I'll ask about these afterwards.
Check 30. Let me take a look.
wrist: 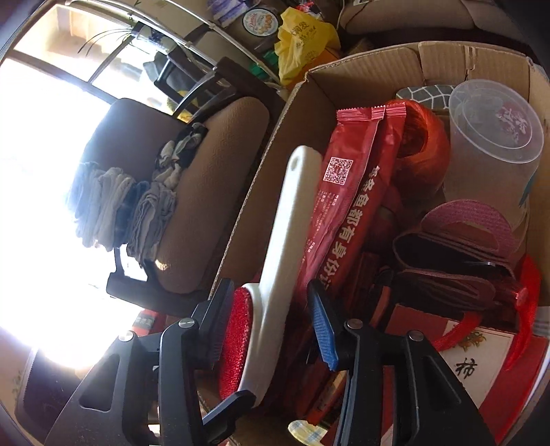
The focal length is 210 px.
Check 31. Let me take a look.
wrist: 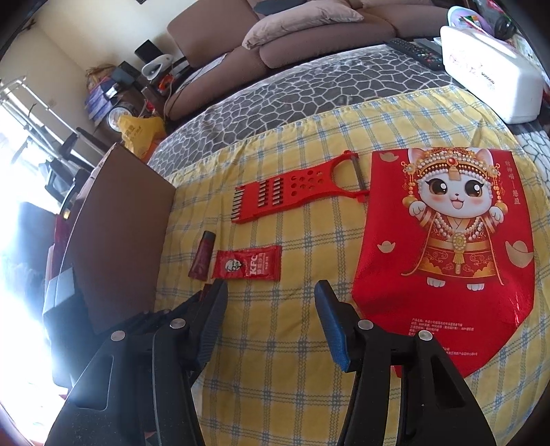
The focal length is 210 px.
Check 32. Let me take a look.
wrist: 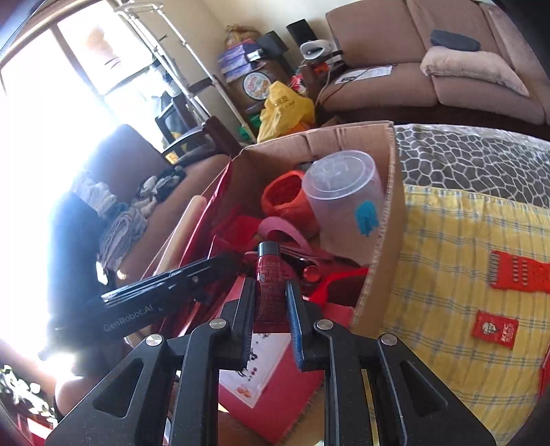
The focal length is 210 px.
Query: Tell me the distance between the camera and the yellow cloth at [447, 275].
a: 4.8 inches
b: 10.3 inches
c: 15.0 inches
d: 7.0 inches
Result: d
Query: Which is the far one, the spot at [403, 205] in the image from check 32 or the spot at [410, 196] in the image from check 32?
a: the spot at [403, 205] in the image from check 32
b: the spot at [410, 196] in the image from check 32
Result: b
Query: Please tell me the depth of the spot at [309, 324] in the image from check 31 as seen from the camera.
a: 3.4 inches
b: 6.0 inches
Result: b
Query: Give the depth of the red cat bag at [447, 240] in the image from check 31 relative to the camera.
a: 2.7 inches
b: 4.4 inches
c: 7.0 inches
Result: b
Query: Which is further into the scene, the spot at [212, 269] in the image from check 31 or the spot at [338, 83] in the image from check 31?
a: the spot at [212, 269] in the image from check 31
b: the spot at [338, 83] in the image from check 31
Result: b
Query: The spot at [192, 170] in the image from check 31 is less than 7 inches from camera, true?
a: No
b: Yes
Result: a
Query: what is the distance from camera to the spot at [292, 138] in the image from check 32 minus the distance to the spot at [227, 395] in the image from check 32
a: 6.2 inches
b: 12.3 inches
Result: a
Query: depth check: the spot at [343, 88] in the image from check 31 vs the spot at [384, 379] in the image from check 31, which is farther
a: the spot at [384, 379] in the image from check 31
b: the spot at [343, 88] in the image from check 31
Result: b
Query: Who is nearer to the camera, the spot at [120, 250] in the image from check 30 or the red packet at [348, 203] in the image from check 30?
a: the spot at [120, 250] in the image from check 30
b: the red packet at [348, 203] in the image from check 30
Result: b
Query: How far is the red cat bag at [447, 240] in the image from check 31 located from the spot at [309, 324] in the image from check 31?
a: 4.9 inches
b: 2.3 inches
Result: a
